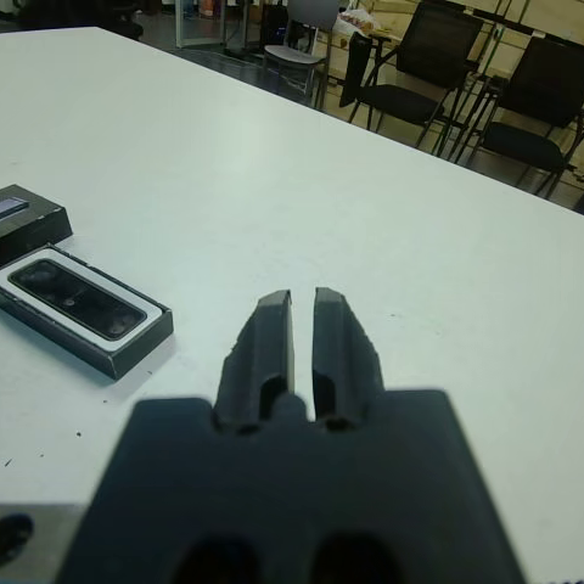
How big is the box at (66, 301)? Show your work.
Actual size: about 10.7 cm
Endpoints: (4, 267), (153, 350)
Size in pixels = sqrt((153 - 4)^2 + (350 - 267)^2) = 171 px
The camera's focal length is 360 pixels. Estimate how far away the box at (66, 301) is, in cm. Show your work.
Distance = focal length * actual size / size in pixels = 360 * 10.7 / 171 = 22.5 cm
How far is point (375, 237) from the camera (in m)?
0.379
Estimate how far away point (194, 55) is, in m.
3.114
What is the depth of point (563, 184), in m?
2.240
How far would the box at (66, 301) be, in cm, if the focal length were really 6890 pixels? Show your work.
Distance = focal length * actual size / size in pixels = 6890 * 10.7 / 171 = 431.1 cm
